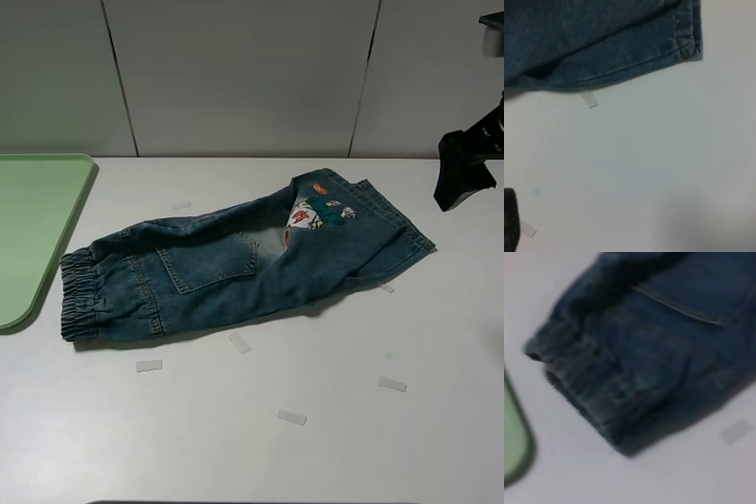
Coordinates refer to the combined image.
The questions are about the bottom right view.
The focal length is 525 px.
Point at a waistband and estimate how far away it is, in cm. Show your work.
Pixel: (590, 378)
Opposite edges: (571, 402), (615, 358)
Size in pixels = √((615 - 571)² + (402 - 358)²) = 62 px
Physical size ≈ 5.4 cm
Depth = focal length × physical size / size in pixels = 525 × 5.4 / 62 = 45.7 cm
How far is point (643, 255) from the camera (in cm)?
49.0
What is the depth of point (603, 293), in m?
0.48
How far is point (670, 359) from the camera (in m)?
0.45
